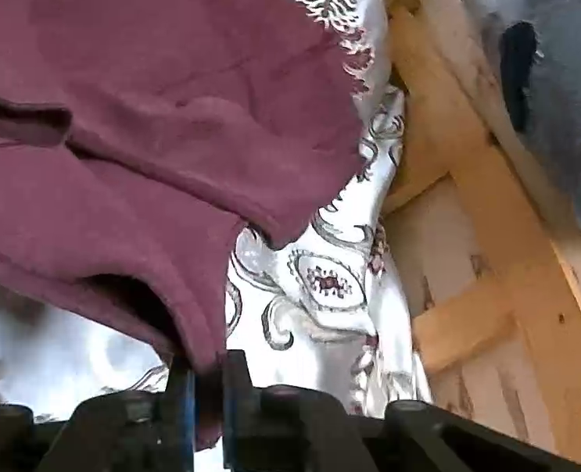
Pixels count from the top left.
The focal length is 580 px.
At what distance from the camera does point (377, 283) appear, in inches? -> 19.8 inches
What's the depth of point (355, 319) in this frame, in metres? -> 0.382 metres
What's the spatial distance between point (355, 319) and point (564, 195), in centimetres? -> 18.4 centimetres
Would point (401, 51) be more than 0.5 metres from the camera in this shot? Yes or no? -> yes
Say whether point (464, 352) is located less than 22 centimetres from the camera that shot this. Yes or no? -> no
